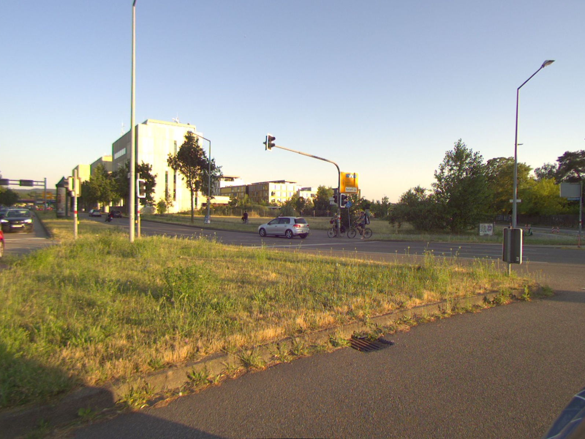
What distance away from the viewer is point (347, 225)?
33933 millimetres

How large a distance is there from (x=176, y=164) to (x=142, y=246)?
106 feet

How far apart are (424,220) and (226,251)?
2461 cm

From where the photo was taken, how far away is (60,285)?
6282 millimetres

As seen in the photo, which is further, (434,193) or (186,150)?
(186,150)

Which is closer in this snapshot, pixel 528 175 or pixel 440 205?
pixel 440 205

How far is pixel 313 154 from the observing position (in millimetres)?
24417

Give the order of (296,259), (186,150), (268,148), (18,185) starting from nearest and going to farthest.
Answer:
(296,259), (268,148), (186,150), (18,185)

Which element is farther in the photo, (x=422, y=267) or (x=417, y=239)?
(x=417, y=239)

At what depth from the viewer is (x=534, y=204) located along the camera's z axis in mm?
65402

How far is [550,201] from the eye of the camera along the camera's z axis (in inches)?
2535

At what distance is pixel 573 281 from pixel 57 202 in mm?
51654

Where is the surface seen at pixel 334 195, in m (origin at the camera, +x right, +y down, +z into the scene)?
(3.03, -1.65, 26.24)

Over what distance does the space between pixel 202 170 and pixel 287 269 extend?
40722mm

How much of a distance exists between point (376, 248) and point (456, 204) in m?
17.2

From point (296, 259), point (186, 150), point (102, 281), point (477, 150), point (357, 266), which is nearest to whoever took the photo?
point (102, 281)

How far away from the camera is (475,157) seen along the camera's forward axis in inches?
1182

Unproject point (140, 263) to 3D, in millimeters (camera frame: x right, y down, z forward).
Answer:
(-3734, 1042, 8940)

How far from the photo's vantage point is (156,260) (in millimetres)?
9030

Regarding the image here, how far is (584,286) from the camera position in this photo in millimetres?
7884

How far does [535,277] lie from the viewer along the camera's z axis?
26.8ft

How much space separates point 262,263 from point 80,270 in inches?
156

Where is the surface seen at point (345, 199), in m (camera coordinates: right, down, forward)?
(5.06, -1.88, 34.73)
